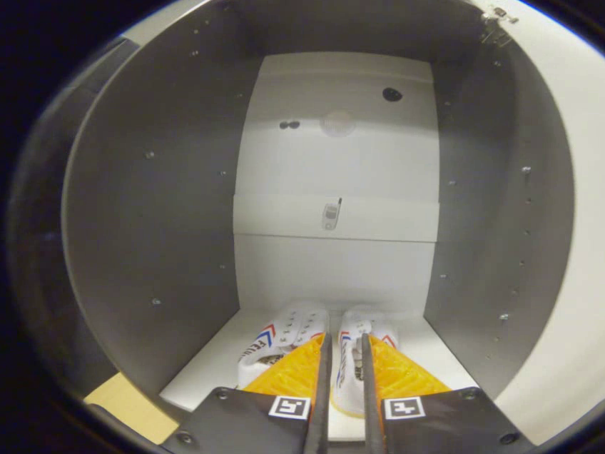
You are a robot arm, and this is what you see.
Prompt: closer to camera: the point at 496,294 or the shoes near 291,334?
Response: The point at 496,294.

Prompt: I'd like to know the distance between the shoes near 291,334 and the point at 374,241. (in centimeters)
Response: 22.7 cm.

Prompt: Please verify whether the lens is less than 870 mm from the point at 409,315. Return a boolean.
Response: True

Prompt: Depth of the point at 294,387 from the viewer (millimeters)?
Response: 84 mm.

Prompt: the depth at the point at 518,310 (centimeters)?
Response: 13.9 cm.

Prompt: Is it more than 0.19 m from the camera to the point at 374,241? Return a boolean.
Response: True

